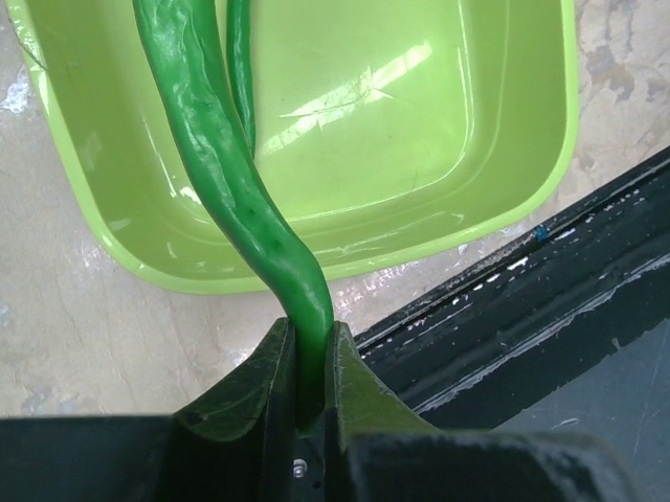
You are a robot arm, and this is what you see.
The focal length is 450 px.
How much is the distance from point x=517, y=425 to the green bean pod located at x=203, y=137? 0.344 meters
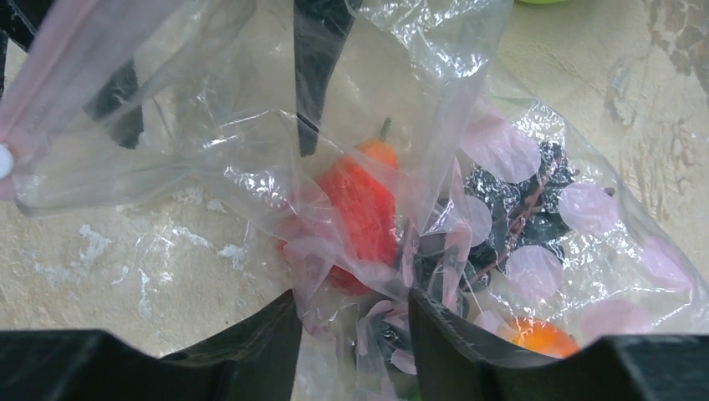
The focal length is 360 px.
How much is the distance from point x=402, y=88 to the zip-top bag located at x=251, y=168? 0.098 meters
